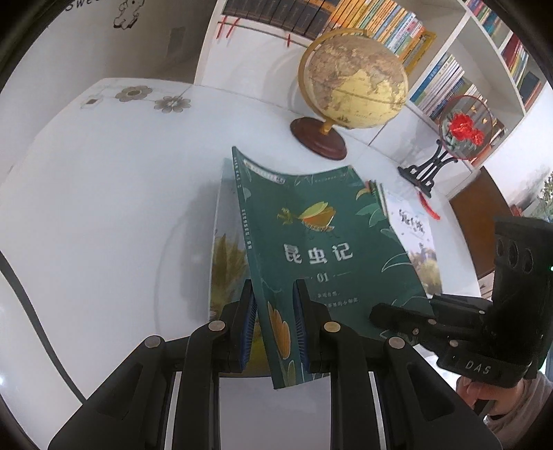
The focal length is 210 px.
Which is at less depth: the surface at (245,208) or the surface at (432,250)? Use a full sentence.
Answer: Of the surface at (245,208) and the surface at (432,250), the camera is closer to the surface at (245,208).
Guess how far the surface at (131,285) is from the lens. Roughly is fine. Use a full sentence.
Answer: The z-distance from the camera to the surface at (131,285) is 17cm.
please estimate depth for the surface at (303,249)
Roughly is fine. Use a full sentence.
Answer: The surface at (303,249) is at a depth of 19cm.
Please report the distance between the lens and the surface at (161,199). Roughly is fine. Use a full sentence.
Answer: Measured from the camera, the surface at (161,199) is 22cm away.
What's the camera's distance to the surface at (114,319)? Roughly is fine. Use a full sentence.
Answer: The surface at (114,319) sits 14cm from the camera.
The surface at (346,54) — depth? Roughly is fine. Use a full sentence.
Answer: The surface at (346,54) is at a depth of 22cm.
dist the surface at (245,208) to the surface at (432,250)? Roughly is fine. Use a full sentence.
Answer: Measured point to point, the surface at (245,208) and the surface at (432,250) are 42cm apart.
